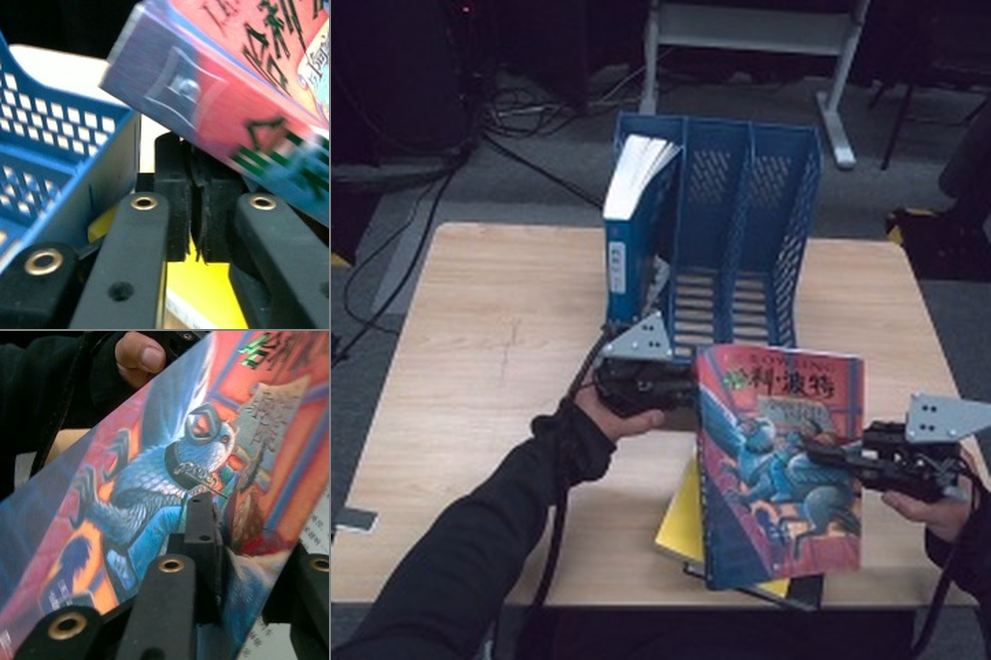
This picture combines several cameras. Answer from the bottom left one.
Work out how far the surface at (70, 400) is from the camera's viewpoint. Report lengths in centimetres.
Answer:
31 centimetres.
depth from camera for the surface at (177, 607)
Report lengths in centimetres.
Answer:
5 centimetres.
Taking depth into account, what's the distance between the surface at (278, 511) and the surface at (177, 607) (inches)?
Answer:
2 inches.
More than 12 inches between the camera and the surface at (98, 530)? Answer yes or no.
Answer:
No.
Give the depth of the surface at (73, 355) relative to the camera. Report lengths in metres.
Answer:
0.30 metres.
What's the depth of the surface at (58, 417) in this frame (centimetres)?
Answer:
32 centimetres.
